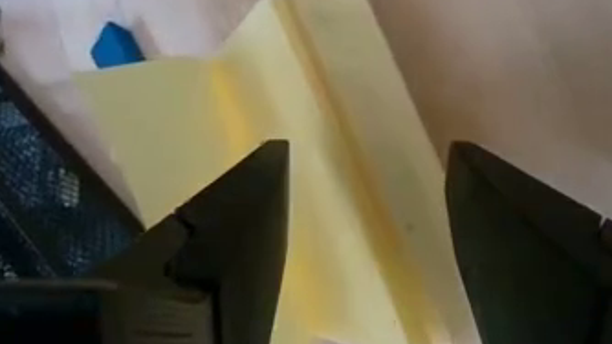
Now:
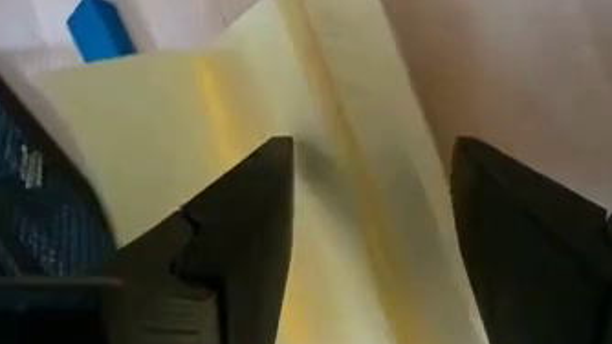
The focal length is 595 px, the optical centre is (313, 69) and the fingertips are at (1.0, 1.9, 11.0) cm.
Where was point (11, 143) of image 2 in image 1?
[50, 167]
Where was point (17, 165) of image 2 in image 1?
[55, 187]
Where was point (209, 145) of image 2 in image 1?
[226, 147]
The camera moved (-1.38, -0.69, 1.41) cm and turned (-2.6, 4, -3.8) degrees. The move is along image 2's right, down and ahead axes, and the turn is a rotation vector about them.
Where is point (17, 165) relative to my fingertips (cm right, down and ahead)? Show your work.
Same point in image 1: (55, 187)
Lens distortion: small, but there's too little parallax to triangulate reliably
Depth ≈ 22.7 cm
Right of the camera = (x - centre x) × depth / focal length = (17 - 313) × 22.7 / 595 = -11.3 cm
Down from the camera = (y - centre y) × depth / focal length = (165 - 69) × 22.7 / 595 = 3.7 cm
Offset = (right, down, depth) - fingertips = (-11.3, 3.7, 22.7) - (1.0, 1.9, 11.0) = (-12.3, 1.8, 11.7) cm
Between the fingers? no
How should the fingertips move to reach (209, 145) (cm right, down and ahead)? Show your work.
Same point in image 1: (226, 147)
Lens distortion: small
With the camera's turn undone = (226, 147) rotated by (2.6, -4, 3.8) degrees = (179, 113)
Shift in y = 113 - 145 = -32 px
Pixels from centre = 113 - 69 = 44 px
Depth = (focal length × move down - pixels from centre × move ahead) / shift = (595 × (-0.69) - 44 × 1.41) / (-32) = (-410.55 - 62.04) / (-32) = -472.59 / (-32) = 14.8 cm
Right of the camera = (x - centre x) × depth / focal length = (209 - 313) × 14.8 / 595 = -2.6 cm
Down from the camera = (y - centre y) × depth / focal length = (145 - 69) × 14.8 / 595 = 1.9 cm
Offset = (right, down, depth) - fingertips = (-2.6, 1.9, 14.8) - (1.0, 1.9, 11.0) = (-3.6, 0.0, 3.8) cm
Between the fingers? no
